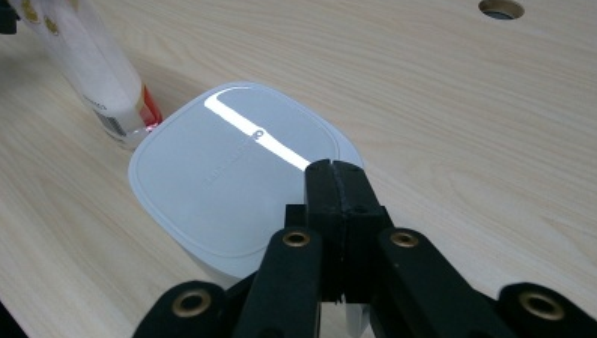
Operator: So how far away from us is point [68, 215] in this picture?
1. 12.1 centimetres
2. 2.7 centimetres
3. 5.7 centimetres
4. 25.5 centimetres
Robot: 4. 25.5 centimetres
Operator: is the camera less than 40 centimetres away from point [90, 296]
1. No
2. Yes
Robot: 2. Yes
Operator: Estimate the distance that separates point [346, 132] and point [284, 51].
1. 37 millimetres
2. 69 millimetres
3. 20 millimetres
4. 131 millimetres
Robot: 4. 131 millimetres
